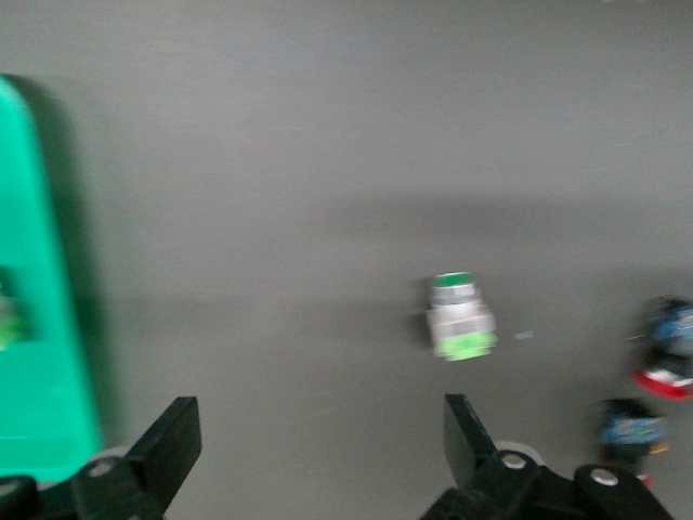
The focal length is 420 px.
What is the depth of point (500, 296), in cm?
34.1
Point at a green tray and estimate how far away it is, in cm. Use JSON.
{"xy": [33, 324], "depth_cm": 34.3}
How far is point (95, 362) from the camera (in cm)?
35.5
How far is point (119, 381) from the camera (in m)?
0.36
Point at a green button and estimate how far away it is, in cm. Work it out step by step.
Location: (460, 317)
Edges: (451, 273), (468, 358)
Span in pixels = sqrt((468 - 451)^2 + (358 - 273)^2) = 87 px
Actual span ≈ 6.7 cm
Depth = focal length * actual span / span in pixels = 420 * 6.7 / 87 = 32.3 cm
